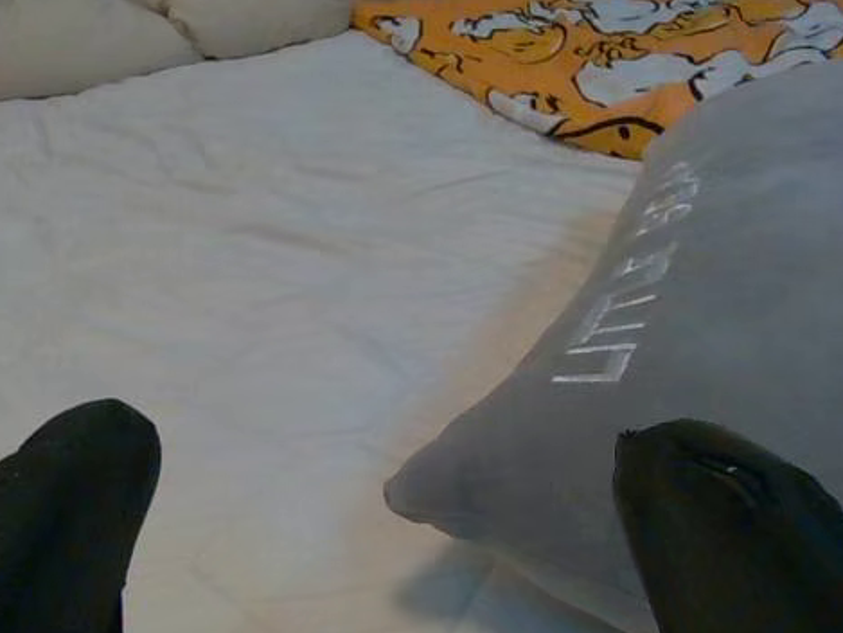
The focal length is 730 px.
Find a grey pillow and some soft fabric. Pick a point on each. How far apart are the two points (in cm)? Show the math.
Grey pillow: at (734, 306), depth ≈ 22.6 cm
Soft fabric: at (238, 9), depth ≈ 93.3 cm
Difference in the image plane ≈ 52.7 cm
Depth difference = 93.3 − 22.6 = 70.7 cm
Total distance = √(difference in the image plane² + depth difference²) = √(52.7² + 70.7²) = 88.2 cm
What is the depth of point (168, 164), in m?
0.687
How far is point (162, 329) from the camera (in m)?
0.468
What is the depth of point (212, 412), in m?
0.398
